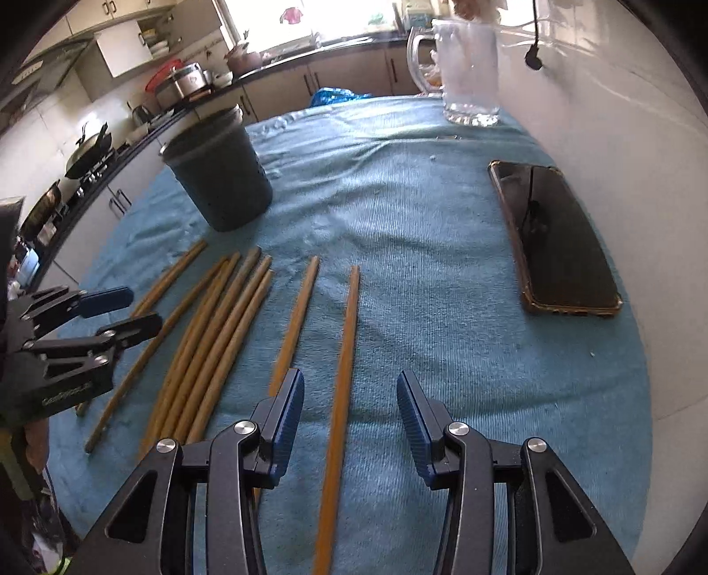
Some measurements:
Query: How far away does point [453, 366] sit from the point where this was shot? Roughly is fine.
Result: Looking through the camera, point [453, 366] is about 0.13 metres away.
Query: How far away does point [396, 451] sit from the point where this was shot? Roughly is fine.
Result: Looking through the camera, point [396, 451] is about 0.11 metres away.
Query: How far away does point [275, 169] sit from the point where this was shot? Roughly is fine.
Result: Looking through the camera, point [275, 169] is about 0.28 metres away.
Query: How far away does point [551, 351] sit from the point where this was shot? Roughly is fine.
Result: Looking through the camera, point [551, 351] is about 0.12 metres away.
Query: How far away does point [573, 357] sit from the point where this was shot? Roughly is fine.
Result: Looking through the camera, point [573, 357] is about 0.11 metres away.
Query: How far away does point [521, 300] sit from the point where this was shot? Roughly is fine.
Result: Looking through the camera, point [521, 300] is about 0.14 metres away.
